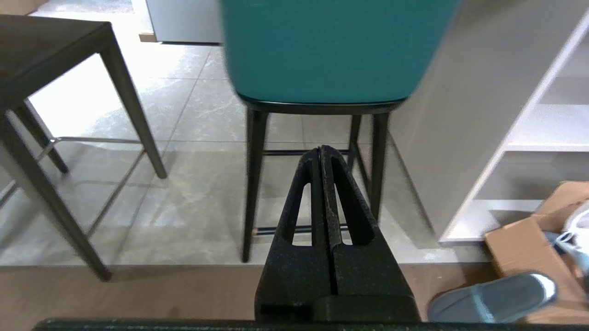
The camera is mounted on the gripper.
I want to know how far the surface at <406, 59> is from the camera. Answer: 500 millimetres
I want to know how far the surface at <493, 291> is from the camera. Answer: 737 millimetres
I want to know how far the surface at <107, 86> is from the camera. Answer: 1655 millimetres
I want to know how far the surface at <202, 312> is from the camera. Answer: 812 millimetres
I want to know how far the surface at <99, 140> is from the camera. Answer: 1121 millimetres
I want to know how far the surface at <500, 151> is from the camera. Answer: 648 millimetres
